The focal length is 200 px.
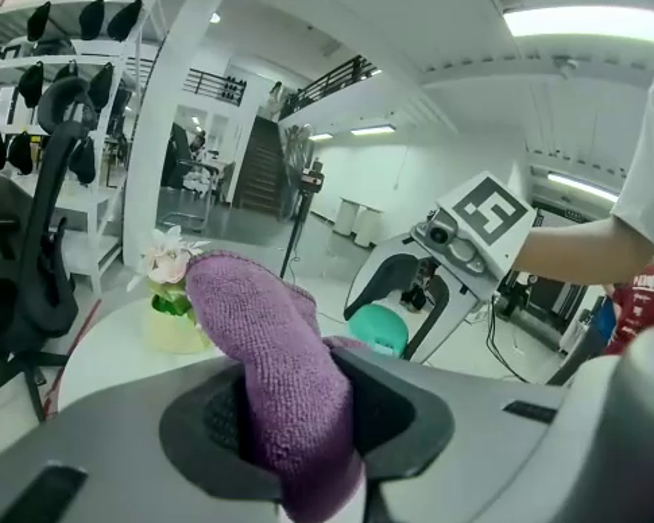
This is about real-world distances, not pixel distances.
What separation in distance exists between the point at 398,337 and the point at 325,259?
2366 mm

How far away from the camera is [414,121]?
3.233m

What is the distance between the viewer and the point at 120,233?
1.238 metres

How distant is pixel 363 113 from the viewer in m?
3.341

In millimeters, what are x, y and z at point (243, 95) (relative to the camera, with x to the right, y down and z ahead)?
(-2772, -5765, 5371)

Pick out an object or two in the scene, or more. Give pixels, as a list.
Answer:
- purple cloth (273, 356)

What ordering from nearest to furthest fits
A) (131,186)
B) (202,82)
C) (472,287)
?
(472,287), (131,186), (202,82)

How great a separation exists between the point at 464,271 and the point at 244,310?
0.193 m

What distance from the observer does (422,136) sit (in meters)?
3.230

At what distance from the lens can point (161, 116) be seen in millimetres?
1022

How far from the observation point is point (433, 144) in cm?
307.7

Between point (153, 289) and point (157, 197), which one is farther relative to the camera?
point (157, 197)

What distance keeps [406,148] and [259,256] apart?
3.428 meters

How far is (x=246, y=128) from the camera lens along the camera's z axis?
3.005 meters

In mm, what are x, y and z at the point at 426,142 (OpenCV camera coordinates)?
(1842, -2101, 3178)

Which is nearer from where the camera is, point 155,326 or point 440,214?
point 440,214

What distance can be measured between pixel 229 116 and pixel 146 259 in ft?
24.888

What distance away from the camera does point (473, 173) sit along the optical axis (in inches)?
102.24
